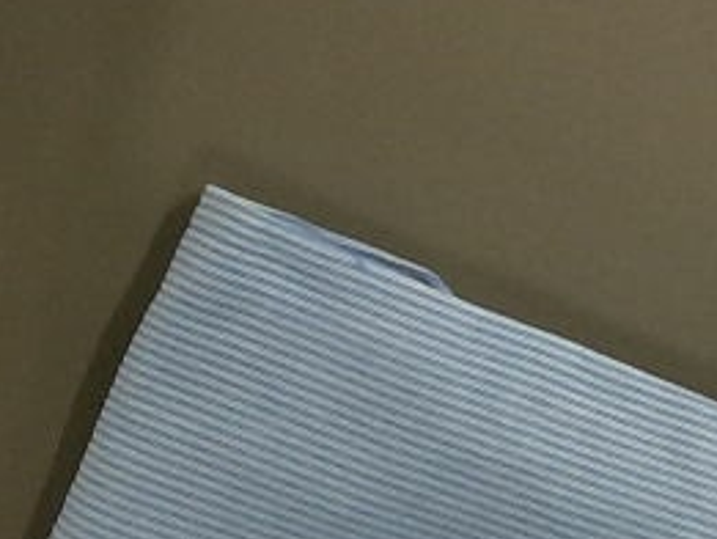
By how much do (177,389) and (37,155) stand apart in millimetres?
59

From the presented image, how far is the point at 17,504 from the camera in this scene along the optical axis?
283mm

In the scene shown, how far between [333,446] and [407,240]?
0.051 meters

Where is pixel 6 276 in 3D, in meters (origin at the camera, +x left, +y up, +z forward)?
(0.077, -0.002, 0.280)

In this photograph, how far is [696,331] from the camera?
1.018ft

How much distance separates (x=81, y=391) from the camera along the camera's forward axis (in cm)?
28.4

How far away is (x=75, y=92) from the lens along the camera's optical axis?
0.921 feet

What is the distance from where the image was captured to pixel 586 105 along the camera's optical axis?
30.3 centimetres

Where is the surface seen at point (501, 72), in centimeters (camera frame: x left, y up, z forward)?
(-3.3, 4.5, 29.8)

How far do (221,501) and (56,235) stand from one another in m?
0.070

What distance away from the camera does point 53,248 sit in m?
0.282

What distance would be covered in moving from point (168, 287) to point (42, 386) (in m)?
0.036

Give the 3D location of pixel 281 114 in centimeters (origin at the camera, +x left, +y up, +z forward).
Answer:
(1.7, 3.5, 29.0)

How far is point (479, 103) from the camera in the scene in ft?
0.978

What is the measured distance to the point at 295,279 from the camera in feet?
0.933

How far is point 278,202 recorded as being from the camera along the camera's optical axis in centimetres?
29.1

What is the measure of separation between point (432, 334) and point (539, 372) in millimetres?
25

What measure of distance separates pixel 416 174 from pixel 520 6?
0.149 feet

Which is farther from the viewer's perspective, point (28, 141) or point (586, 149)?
point (586, 149)
